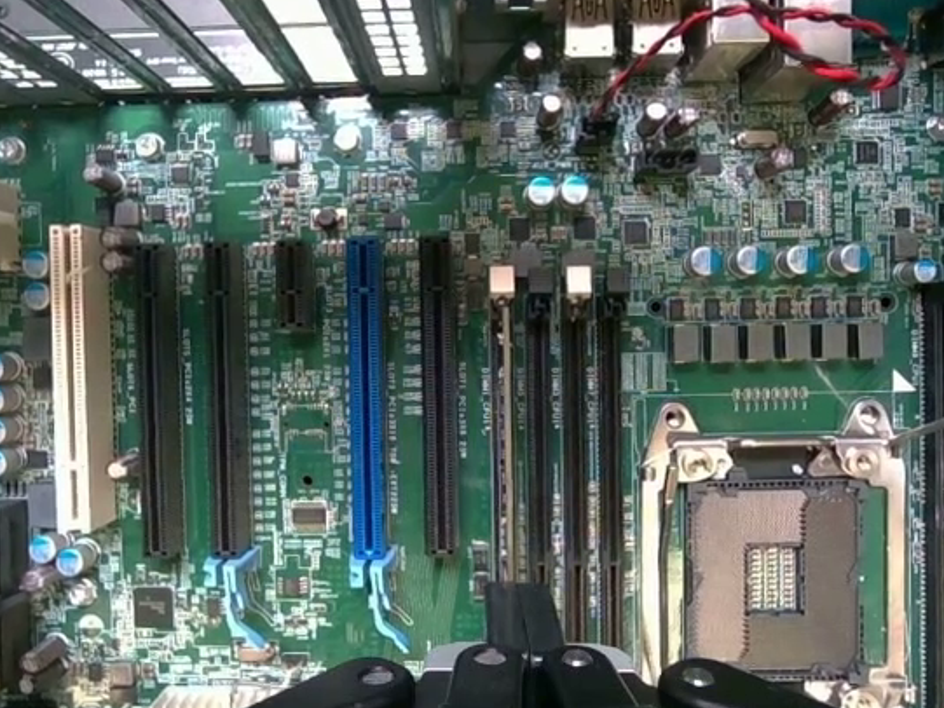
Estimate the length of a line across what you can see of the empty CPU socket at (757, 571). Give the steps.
Actual size ≈ 4.8 cm
Opposite edges: (688, 570), (856, 573)
Size in the image = √((856 - 688)² + (573 - 570)²) = 168 px
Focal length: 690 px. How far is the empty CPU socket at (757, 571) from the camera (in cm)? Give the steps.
Depth = focal length × actual size / size in the image = 690 × 4.8 / 168 = 19.7 cm
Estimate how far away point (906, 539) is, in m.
0.197
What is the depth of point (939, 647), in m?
0.197
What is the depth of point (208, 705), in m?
0.200
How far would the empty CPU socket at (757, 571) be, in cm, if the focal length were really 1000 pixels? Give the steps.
Depth = focal length × actual size / size in the image = 1000 × 4.8 / 168 = 28.6 cm
